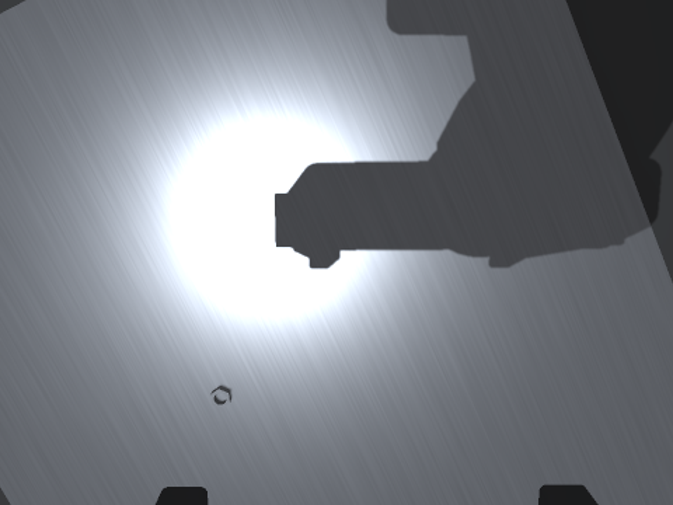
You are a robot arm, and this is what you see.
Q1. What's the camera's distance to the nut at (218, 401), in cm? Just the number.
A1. 33.0

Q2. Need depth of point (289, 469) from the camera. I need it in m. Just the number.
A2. 0.339

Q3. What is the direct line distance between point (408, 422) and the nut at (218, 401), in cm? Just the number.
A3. 10.1

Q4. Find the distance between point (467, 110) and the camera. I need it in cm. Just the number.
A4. 30.6

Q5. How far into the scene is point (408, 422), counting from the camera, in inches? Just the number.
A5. 13.2

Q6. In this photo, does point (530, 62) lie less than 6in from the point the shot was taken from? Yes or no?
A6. No.

